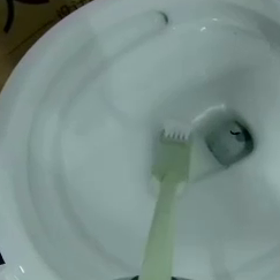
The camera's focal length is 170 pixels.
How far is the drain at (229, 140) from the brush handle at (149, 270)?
34.5 cm
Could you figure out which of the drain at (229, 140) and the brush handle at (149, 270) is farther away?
the drain
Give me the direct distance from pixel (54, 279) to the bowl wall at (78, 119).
17.4 cm
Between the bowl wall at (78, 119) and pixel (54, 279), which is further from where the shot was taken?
the bowl wall at (78, 119)
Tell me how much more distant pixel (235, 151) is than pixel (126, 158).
10.5 cm
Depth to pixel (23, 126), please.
15.6 cm
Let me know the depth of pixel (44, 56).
17.2 cm
